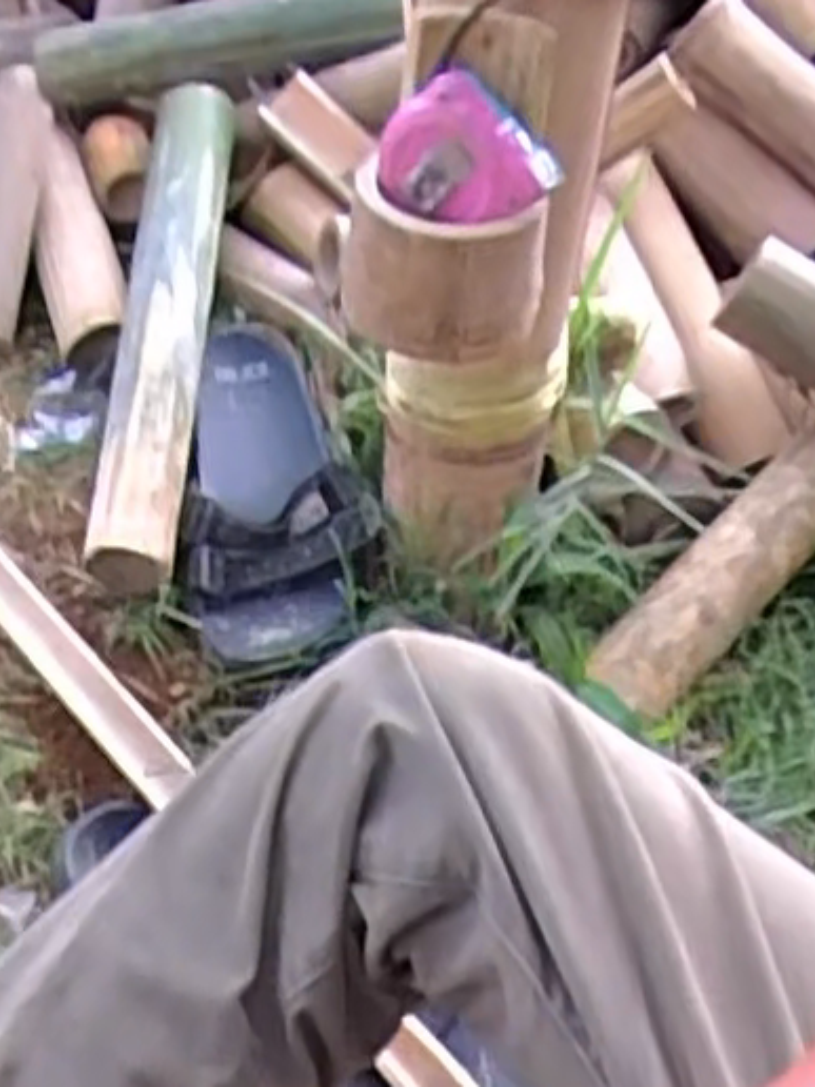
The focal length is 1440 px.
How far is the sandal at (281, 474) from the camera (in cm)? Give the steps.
Opposite edges: (277, 331), (239, 666)
Physical size ≈ 22.1 cm
Size in the image = √((277 − 239)² + (666 − 331)²) = 337 px
Depth = focal length × physical size ÷ size in the image = 1440 × 22.1 ÷ 337 = 94.4 cm
